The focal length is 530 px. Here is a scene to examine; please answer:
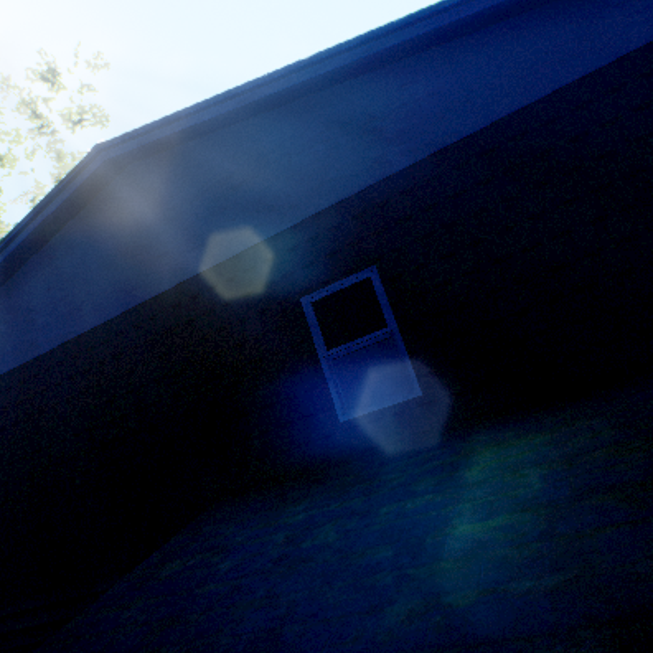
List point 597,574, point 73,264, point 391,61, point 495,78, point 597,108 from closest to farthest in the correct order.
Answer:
point 597,574, point 597,108, point 495,78, point 391,61, point 73,264

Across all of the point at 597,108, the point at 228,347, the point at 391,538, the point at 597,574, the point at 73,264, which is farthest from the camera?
the point at 73,264

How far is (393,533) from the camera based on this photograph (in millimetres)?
3765

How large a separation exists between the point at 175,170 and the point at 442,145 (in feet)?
12.4

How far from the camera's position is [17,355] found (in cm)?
853

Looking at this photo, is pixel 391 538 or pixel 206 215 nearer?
pixel 391 538

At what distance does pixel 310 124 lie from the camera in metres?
6.70

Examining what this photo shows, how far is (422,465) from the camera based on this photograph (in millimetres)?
5017

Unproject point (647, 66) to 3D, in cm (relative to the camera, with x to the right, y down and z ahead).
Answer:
(313, -255, 528)

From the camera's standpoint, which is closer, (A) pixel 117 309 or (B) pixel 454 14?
(B) pixel 454 14

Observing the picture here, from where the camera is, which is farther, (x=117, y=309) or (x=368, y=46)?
(x=117, y=309)

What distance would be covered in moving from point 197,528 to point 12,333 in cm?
508

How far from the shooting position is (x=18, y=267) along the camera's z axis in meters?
8.61

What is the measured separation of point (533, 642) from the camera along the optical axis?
7.16 ft

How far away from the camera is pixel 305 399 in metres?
6.46

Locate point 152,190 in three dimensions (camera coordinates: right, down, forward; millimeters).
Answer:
(-2565, -2001, 7647)

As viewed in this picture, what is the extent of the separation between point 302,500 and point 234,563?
1171mm

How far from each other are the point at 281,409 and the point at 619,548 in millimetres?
4455

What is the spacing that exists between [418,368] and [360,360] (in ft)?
35.6

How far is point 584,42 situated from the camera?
5.52 metres

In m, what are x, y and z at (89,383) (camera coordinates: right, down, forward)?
(-3.59, 0.86, 7.86)

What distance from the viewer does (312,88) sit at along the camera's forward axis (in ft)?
21.6

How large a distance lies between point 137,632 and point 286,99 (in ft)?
19.6
